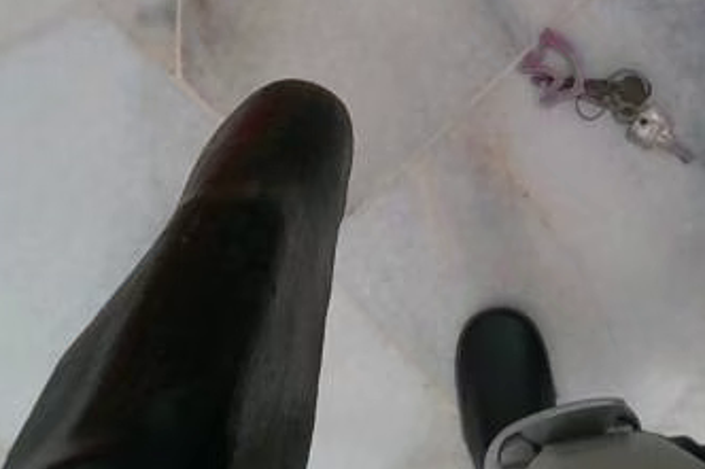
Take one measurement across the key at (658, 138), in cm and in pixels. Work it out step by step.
Physical span: about 5.1 cm
Endpoints: (637, 116), (683, 163)
Span in pixels = sqrt((683 - 637)^2 + (163 - 116)^2) = 66 px
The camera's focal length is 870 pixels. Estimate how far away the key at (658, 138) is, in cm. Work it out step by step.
Depth = focal length * physical span / span in pixels = 870 * 5.1 / 66 = 67.2 cm
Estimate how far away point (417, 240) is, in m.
0.66
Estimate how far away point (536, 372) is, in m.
0.63
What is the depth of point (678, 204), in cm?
66.5
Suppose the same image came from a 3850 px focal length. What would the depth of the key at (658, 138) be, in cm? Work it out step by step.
Depth = focal length * physical span / span in pixels = 3850 * 5.1 / 66 = 297.5 cm
